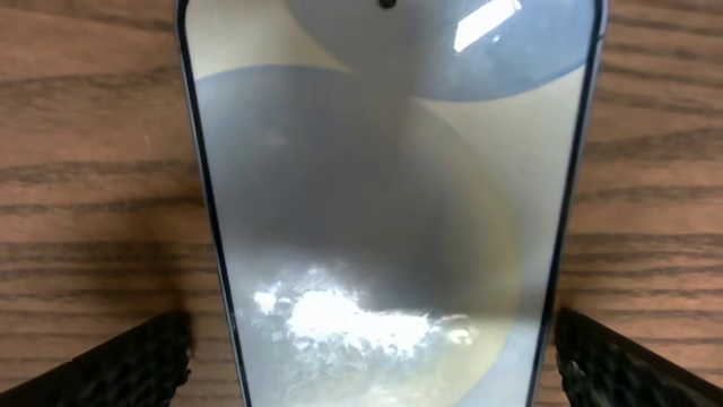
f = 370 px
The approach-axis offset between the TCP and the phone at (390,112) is 0.007 m.
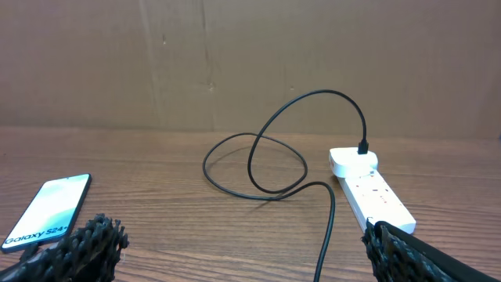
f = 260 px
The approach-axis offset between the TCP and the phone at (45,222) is 0.201 m.
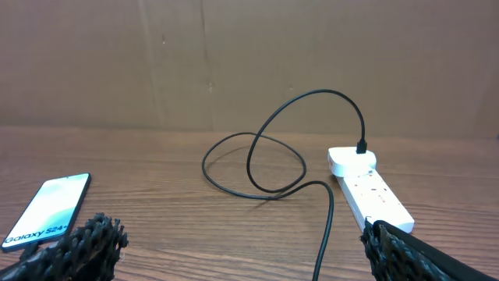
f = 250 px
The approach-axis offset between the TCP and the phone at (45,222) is 0.201 m.
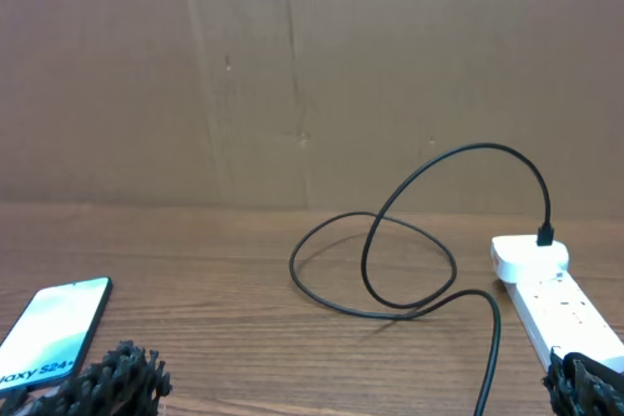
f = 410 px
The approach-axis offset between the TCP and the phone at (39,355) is 0.201 m.
